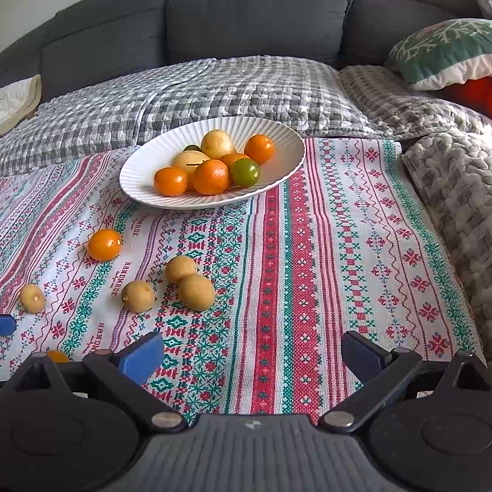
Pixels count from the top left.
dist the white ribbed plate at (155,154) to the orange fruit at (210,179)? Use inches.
4.9 inches

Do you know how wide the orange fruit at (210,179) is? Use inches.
1.4 inches

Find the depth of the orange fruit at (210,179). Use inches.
10.6 inches

